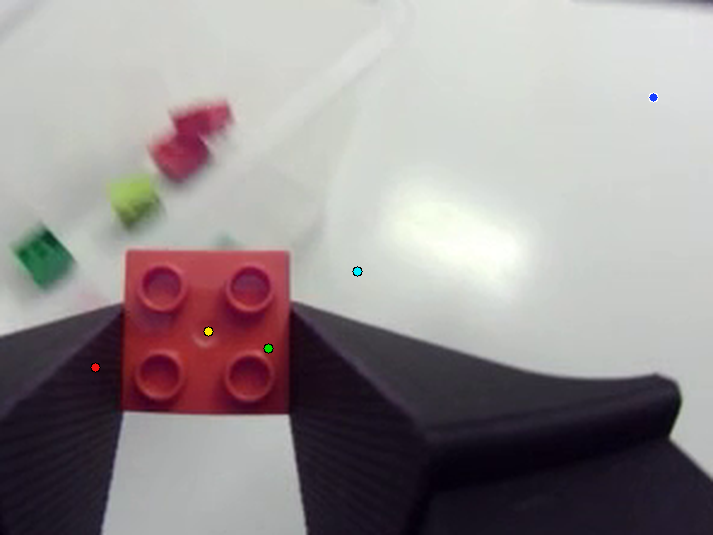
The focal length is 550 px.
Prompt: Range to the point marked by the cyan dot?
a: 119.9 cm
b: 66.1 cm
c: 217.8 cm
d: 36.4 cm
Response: d

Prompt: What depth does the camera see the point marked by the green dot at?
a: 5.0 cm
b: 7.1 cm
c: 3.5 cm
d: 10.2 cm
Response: d

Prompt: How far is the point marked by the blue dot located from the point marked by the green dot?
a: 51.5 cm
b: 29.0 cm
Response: a

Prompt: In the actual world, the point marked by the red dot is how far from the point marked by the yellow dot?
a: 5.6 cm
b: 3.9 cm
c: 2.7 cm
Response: c

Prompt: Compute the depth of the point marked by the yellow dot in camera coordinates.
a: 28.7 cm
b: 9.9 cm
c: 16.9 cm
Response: b

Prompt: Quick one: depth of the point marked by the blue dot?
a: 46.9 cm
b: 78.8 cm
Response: a

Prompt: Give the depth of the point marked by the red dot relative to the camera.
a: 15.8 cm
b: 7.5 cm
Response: b

